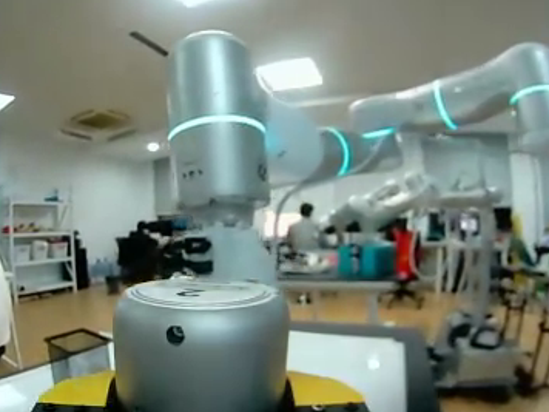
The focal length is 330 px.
Okay, pixel (142,118) versus pixel (71,315): which one's closer to the camera?
Answer: Pixel (71,315)
Looking at this photo, is pixel (138,116) farther from the camera than pixel (77,68)? (Y/N)
Answer: Y
How much further from the camera does pixel (466,224) appear to be than pixel (373,272)?
Answer: 2.45 metres
Distance of pixel (138,116) relative to pixel (25,343)?
Answer: 3.27 metres
Depth reading at pixel (25,343)?
Answer: 2.07 metres
How far does pixel (71,315) sit from pixel (142,118)?
Answer: 2.83 metres
